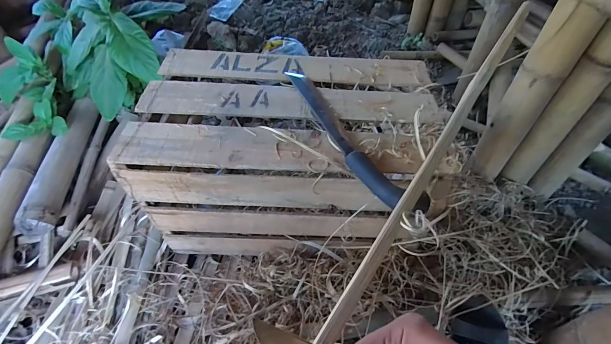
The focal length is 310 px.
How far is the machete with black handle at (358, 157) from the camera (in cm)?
55.0
